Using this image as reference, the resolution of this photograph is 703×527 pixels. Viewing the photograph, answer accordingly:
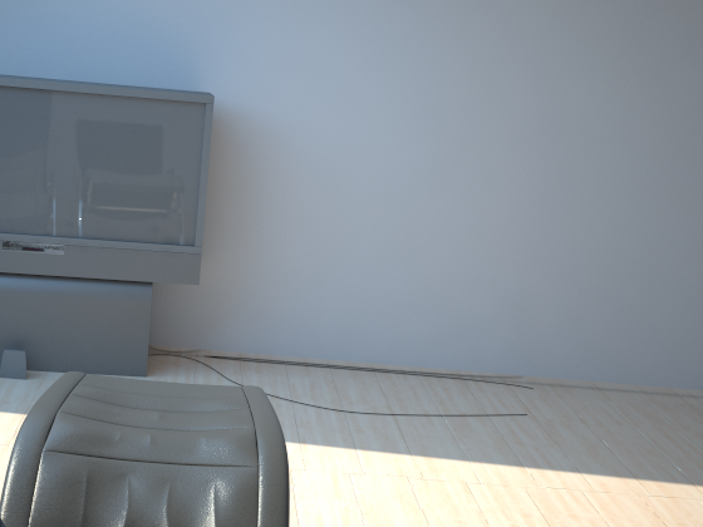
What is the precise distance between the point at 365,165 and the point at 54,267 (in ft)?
5.72

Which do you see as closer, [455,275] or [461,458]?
[461,458]

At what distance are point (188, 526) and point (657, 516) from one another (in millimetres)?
2589

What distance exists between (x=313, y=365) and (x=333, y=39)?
5.78 ft

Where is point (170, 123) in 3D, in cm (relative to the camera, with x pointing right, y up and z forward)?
(-89, 69, 548)

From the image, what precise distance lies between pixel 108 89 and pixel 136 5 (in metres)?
0.62

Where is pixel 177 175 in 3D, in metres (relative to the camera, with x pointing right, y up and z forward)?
(-0.87, 0.44, 5.54)

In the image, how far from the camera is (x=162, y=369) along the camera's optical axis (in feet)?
19.1

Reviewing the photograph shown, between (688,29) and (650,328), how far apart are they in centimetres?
161

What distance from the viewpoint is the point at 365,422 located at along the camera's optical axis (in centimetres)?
537

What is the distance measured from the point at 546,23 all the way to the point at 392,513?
291 centimetres

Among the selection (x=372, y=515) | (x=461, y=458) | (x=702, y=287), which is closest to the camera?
(x=372, y=515)

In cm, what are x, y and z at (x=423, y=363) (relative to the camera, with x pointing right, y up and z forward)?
(40, -56, 630)

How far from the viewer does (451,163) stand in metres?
6.10

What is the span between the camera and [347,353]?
6.24 m

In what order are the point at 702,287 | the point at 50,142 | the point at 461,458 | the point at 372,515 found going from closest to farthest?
1. the point at 372,515
2. the point at 461,458
3. the point at 50,142
4. the point at 702,287

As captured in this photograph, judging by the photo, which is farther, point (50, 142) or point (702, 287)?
point (702, 287)

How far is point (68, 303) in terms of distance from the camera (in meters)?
5.51

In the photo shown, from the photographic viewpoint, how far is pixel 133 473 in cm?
277

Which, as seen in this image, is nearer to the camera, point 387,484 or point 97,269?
point 387,484

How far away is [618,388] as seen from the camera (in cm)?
646

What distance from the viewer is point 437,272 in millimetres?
6209

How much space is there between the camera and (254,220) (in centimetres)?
604
